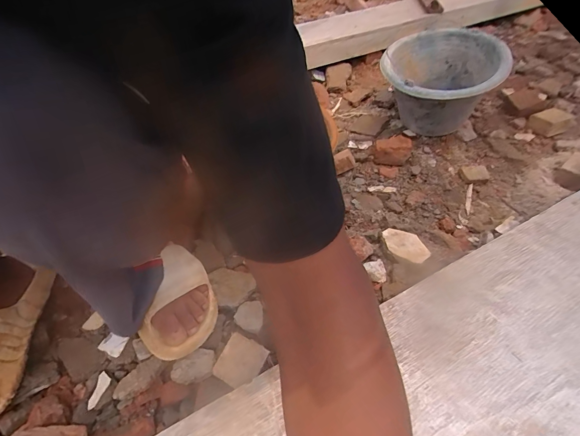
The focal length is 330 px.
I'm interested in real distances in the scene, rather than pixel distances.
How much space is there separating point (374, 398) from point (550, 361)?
28.1 cm

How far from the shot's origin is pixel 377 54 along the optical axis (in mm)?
1102

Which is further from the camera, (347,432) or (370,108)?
(370,108)

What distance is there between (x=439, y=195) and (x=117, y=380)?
65.5 centimetres

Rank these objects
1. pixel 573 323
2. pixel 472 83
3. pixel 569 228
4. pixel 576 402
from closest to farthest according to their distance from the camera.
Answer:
pixel 576 402 → pixel 573 323 → pixel 569 228 → pixel 472 83

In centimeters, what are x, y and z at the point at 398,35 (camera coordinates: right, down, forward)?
(35.4, -59.4, 107.7)

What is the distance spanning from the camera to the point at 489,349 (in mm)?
362

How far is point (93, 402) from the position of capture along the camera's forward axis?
1.447ft

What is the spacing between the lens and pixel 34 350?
0.48m

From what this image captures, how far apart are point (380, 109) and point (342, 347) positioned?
85.8 cm

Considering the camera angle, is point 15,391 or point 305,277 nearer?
point 305,277

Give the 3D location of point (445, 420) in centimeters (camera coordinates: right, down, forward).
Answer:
(15.0, 19.5, 31.5)

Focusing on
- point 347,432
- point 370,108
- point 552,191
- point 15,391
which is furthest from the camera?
point 370,108

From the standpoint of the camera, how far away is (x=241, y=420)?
33.1 cm

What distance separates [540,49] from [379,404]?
1.50 m

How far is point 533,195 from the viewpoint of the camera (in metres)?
0.67

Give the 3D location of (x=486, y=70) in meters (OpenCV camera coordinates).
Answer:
(0.451, -0.339, 0.757)

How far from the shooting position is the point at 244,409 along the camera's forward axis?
0.34m

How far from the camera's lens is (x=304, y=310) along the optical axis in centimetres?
19.5

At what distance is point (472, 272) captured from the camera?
1.468ft

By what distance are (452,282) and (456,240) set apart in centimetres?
19.6

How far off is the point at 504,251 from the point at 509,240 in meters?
0.03

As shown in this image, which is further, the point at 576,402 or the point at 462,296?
the point at 462,296
